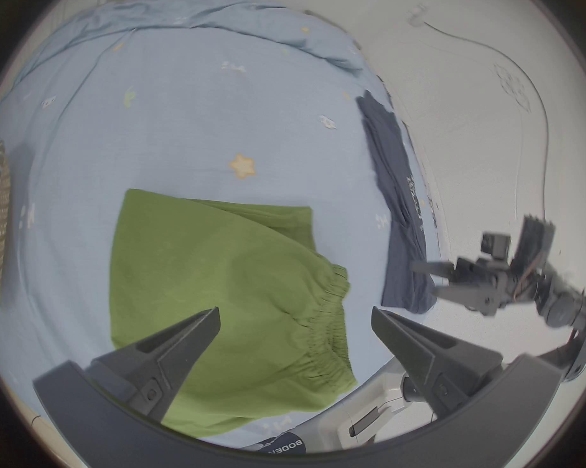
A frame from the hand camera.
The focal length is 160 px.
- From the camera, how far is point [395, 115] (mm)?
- That's 520 mm.
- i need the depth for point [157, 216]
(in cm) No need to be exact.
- Roughly 13 cm from the viewpoint.
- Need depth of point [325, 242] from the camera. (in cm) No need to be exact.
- That's 26 cm.
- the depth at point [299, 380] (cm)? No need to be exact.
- Roughly 17 cm.
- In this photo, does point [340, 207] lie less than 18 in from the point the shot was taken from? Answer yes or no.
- yes
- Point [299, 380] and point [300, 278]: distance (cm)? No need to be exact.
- Somewhere around 15 cm.
